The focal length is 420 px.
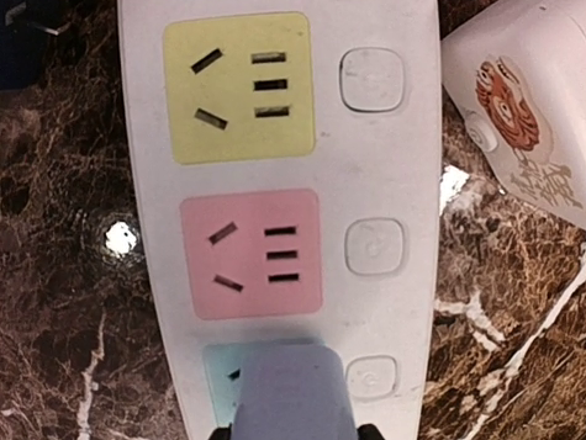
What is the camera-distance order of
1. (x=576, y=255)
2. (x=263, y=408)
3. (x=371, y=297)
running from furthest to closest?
(x=576, y=255) → (x=371, y=297) → (x=263, y=408)

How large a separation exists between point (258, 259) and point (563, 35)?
8.7cm

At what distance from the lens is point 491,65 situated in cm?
8.3

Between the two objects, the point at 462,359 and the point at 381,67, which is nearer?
the point at 381,67

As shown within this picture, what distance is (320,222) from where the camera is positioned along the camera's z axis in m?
0.103

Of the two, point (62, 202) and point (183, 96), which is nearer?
point (183, 96)

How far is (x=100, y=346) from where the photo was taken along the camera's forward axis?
5.71 inches

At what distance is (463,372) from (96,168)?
158 mm

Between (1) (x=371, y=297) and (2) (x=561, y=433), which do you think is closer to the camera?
(1) (x=371, y=297)

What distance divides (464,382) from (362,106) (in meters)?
0.127

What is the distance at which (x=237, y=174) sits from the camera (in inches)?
3.89

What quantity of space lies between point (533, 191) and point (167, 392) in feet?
0.483

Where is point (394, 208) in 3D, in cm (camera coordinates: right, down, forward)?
(2.5, -0.3, 10.4)

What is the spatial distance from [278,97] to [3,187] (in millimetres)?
105

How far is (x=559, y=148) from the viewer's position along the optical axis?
0.079 meters

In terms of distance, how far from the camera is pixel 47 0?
0.098 m

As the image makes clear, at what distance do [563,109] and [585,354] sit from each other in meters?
0.150

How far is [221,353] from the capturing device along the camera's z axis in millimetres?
113

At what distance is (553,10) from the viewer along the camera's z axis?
68mm

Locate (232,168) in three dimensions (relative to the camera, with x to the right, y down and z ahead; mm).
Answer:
(-14, -12, 98)

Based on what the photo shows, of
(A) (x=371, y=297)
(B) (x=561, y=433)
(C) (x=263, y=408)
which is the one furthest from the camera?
(B) (x=561, y=433)

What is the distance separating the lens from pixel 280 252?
0.344ft

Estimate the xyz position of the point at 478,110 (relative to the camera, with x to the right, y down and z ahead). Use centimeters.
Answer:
(5.1, -3.0, 10.7)
